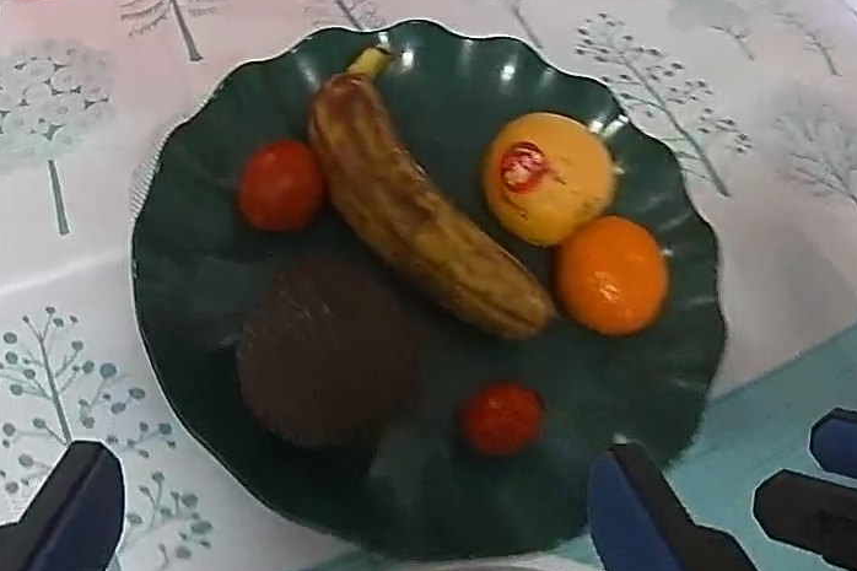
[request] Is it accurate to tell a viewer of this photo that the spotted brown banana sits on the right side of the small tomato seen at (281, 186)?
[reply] yes
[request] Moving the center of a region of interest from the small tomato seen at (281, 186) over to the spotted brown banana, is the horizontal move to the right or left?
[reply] right
